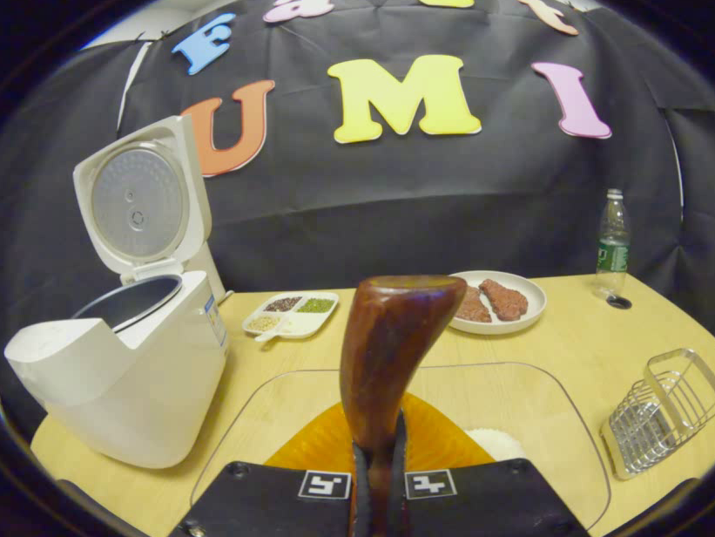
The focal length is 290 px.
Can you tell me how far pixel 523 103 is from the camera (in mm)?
487

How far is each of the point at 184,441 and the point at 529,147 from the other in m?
0.848

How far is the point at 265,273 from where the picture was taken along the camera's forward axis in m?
0.711

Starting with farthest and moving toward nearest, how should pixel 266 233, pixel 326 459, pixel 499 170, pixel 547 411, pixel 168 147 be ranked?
pixel 266 233, pixel 499 170, pixel 168 147, pixel 547 411, pixel 326 459

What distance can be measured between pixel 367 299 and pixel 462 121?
67.1 centimetres

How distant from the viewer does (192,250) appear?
0.316m

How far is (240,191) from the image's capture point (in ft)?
2.108

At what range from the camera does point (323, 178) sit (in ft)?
2.059

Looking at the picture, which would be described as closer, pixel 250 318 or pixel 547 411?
pixel 547 411

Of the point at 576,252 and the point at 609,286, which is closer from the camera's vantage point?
the point at 609,286

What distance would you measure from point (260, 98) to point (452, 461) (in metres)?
0.816

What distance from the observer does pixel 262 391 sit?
305 mm

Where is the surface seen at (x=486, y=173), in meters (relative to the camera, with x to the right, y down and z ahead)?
(0.296, -0.258, 0.570)

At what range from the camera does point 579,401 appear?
19.4 centimetres

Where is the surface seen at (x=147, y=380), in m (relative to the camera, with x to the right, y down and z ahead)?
(-0.166, 0.094, 0.153)

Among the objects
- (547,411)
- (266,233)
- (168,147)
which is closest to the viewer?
(547,411)

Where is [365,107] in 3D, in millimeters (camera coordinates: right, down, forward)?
(12, -438, 566)

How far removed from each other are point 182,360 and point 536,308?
49.3cm

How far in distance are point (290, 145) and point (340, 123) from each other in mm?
134

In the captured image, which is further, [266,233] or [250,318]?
[266,233]

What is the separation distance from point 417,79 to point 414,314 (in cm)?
72.3

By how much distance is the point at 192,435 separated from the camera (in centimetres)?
18.5

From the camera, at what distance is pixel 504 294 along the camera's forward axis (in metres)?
0.447
